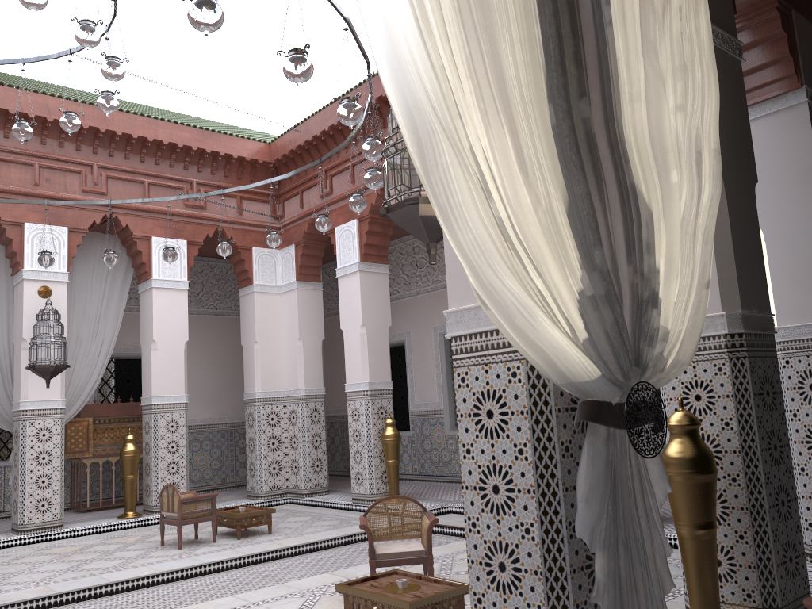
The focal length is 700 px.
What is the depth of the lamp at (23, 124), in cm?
293.6
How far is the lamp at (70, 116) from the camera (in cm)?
288.6
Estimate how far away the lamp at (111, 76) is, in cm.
273.3
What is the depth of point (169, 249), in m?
3.682
